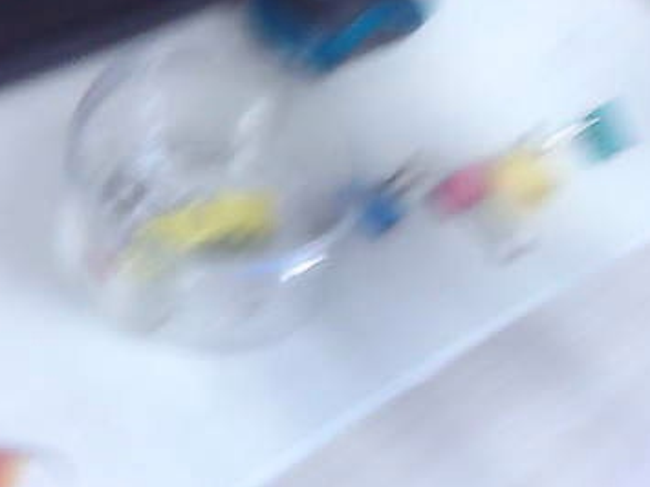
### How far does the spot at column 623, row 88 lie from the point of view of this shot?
~17.4 in

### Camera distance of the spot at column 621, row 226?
~15.3 in

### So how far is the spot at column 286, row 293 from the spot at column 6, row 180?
~4.6 in

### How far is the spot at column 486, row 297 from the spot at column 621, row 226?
~3.5 in

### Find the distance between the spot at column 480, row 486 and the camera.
~14.5 in

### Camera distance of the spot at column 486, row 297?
~13.9 in

